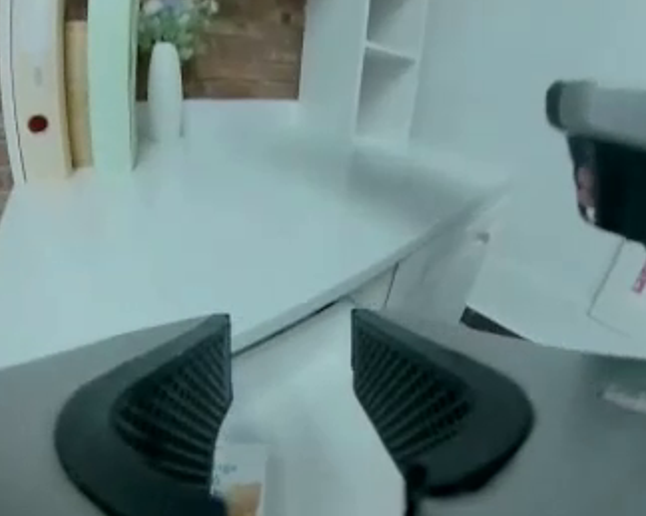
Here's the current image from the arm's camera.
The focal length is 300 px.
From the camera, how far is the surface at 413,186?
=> The surface at 413,186 sits about 0.498 metres away.
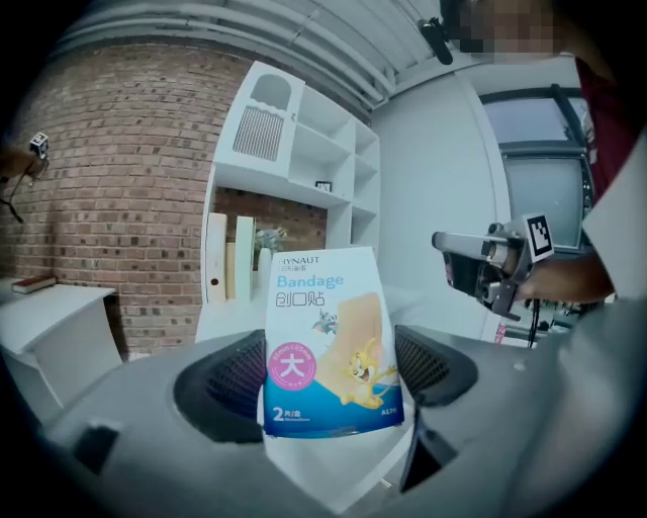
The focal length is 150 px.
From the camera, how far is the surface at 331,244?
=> The surface at 331,244 sits about 0.994 metres away.
